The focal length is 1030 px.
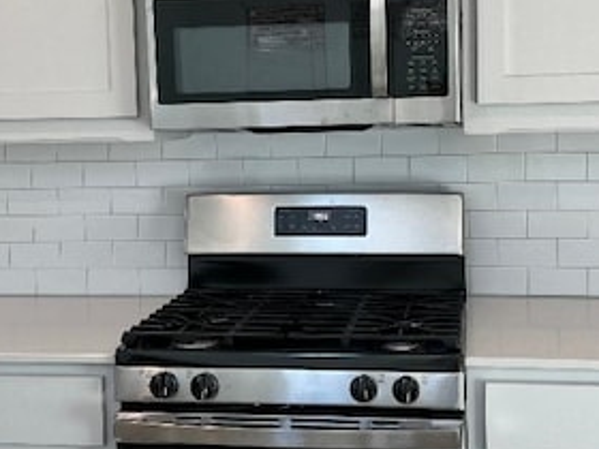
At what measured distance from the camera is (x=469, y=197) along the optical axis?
278 centimetres

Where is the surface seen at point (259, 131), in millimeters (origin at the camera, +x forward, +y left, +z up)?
(2514, 97, 230)

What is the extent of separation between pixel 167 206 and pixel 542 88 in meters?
1.12

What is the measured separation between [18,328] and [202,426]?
2.14ft

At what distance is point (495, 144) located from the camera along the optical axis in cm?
274

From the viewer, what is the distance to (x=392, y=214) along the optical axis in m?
2.73

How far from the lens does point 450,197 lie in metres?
2.69

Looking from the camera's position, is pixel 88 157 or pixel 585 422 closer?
pixel 585 422

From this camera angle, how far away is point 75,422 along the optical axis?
238 centimetres

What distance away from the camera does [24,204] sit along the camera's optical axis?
3.01 metres

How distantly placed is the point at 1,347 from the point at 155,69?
0.75m

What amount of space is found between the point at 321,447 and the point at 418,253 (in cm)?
69

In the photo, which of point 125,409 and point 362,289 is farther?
point 362,289

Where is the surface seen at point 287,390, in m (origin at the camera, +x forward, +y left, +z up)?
(2.22, 0.02, -0.35)

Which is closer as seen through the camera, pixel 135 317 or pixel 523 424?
pixel 523 424

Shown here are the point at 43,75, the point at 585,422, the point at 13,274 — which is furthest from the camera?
the point at 13,274

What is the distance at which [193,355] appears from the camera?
7.37 ft

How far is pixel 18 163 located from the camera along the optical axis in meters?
3.00

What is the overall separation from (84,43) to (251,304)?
78 cm

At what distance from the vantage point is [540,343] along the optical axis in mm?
2275

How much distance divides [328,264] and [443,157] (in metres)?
0.43

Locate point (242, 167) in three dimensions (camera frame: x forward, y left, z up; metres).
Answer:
(2.87, 0.16, 0.16)

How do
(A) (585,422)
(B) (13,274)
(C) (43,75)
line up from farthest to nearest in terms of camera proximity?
(B) (13,274)
(C) (43,75)
(A) (585,422)
